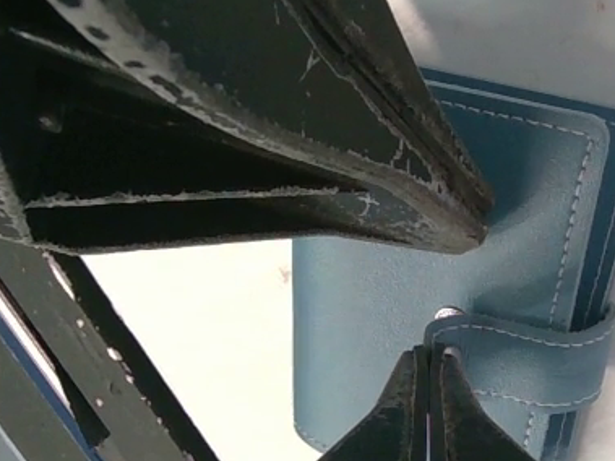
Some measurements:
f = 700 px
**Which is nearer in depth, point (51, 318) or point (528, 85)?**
point (528, 85)

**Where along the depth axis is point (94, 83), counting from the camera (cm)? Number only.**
9.6

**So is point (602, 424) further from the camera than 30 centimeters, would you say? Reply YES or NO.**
NO

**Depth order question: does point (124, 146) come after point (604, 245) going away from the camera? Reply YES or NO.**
NO

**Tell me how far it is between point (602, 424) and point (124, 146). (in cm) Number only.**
12.8

